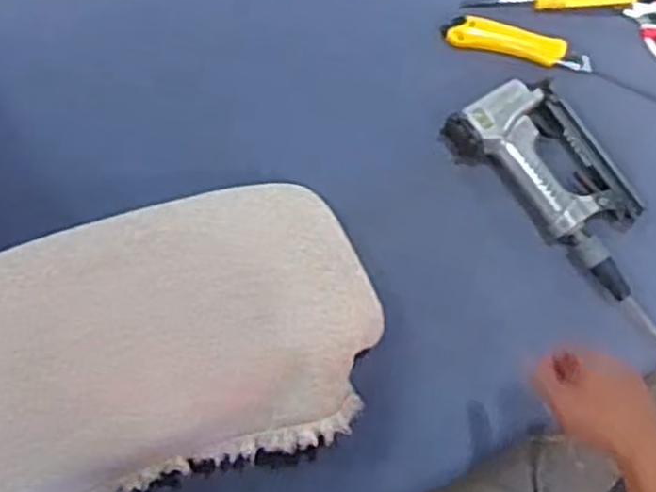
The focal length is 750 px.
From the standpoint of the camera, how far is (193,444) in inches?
26.55

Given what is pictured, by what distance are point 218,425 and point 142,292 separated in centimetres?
13.8

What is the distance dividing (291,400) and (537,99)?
420mm

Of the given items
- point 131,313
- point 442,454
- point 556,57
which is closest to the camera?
point 131,313

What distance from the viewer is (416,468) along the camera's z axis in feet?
2.48

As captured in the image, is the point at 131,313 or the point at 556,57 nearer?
the point at 131,313

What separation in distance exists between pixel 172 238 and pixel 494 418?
37.3 cm

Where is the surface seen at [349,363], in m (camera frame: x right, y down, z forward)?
(0.020, 0.113, 0.726)

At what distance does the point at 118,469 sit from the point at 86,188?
304 mm

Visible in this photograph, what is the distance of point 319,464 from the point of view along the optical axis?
743mm

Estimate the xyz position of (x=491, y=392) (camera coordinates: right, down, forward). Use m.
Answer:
(0.166, 0.150, 0.782)

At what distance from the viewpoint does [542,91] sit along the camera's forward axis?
83.4 cm

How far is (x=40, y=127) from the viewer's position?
79.8 centimetres

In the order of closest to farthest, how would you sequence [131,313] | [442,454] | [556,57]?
[131,313] → [442,454] → [556,57]

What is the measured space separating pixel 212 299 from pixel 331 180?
0.736 ft

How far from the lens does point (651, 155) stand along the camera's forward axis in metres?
0.85

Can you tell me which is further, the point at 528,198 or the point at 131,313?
the point at 528,198

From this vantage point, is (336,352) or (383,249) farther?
(383,249)

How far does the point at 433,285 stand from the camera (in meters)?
0.80

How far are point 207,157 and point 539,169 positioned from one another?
0.36 m

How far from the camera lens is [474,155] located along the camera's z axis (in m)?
0.83

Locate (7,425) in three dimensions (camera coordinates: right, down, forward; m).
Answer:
(-0.259, 0.145, 0.594)

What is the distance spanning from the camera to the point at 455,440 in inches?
30.28
